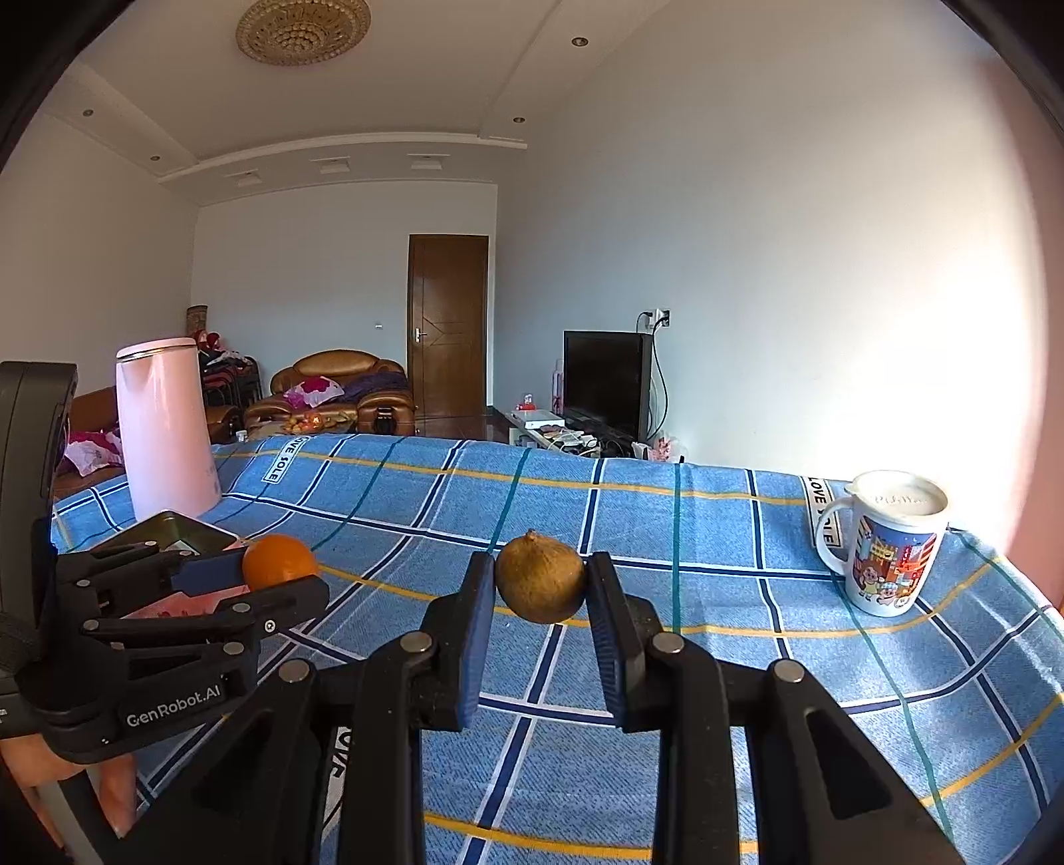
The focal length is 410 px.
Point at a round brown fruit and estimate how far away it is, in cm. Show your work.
Pixel: (540, 581)
Opposite edges: (525, 619), (555, 539)
Size in pixels = √((555 − 525)² + (619 − 539)²) = 85 px
Actual size ≈ 2.4 cm
Depth = focal length × actual size / size in pixels = 410 × 2.4 / 85 = 11.6 cm
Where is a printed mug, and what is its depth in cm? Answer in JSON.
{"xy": [877, 527], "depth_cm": 21.8}
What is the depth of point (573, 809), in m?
0.13
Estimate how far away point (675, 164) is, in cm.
134.7
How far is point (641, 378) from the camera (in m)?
1.53
